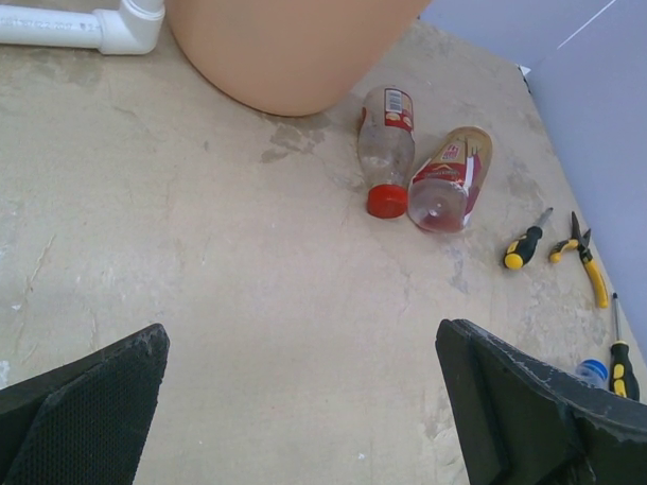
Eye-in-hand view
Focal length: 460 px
If the right side of the image is trimmed away right up to the gripper, is the bottle at (385, 150) removed?
yes
Relative to the bottle at (385, 150), does the gripper go toward or away from it when sliding slightly right in the camera's view?
toward
